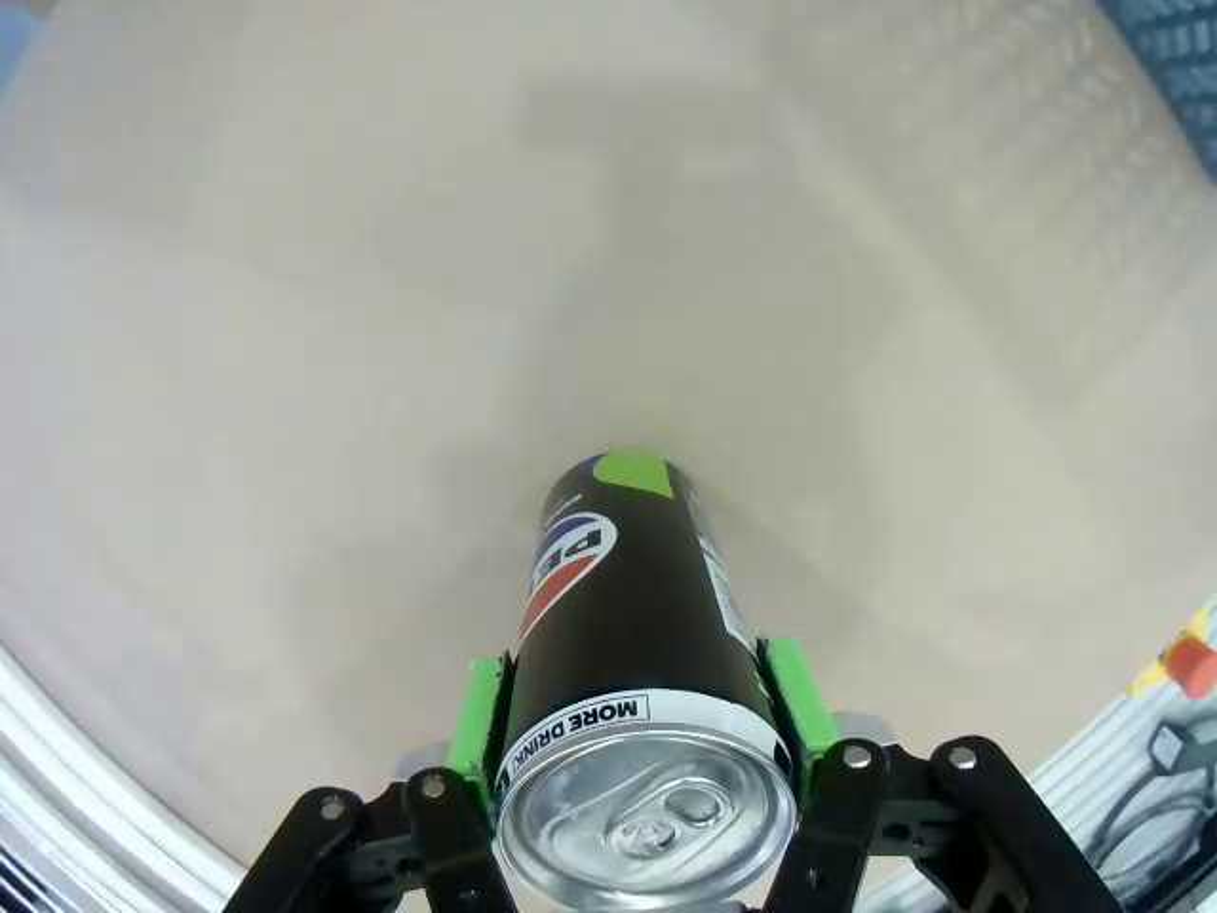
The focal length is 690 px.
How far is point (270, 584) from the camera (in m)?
0.251
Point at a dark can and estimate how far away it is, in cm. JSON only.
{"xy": [643, 790], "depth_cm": 10.5}
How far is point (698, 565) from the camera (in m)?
0.154
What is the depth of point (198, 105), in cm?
18.9
